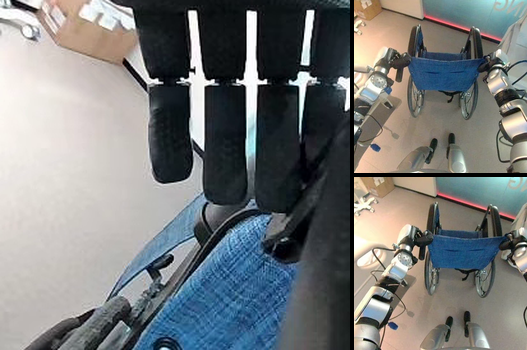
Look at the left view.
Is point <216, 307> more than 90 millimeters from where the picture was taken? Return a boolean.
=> True
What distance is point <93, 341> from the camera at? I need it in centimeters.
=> 15.6 centimeters.
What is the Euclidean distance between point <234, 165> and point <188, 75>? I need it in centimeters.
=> 3.2 centimeters.
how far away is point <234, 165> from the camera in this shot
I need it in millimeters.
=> 120 millimeters.
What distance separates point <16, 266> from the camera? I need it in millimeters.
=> 1013 millimeters.
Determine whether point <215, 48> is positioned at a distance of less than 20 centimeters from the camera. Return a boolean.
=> True
